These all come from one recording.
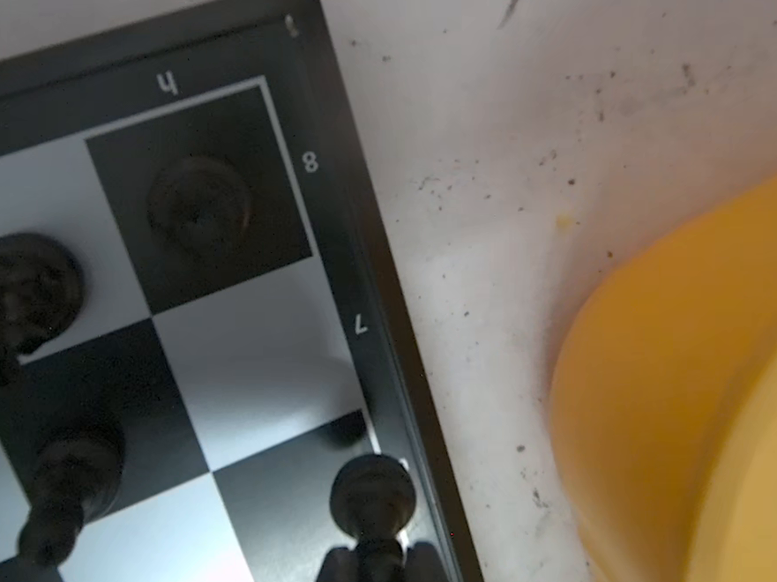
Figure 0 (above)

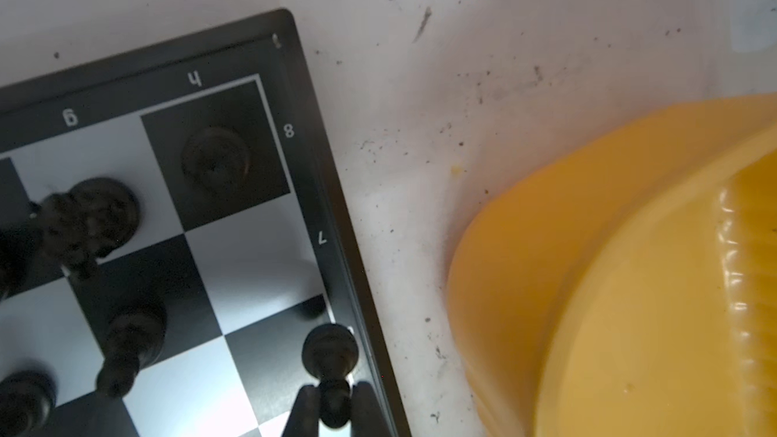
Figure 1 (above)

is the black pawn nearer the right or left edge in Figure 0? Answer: left
